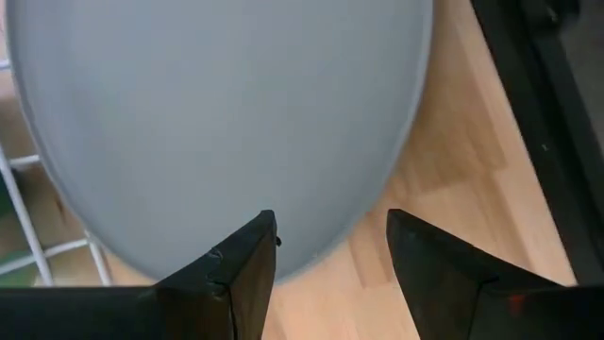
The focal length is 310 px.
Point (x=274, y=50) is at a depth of 0.14 m.
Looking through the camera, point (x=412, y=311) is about 0.09 m away.
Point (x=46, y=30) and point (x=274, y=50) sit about 0.18 m from each other.
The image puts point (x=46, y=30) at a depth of 0.21 m.
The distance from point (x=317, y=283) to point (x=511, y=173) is 0.10 m.
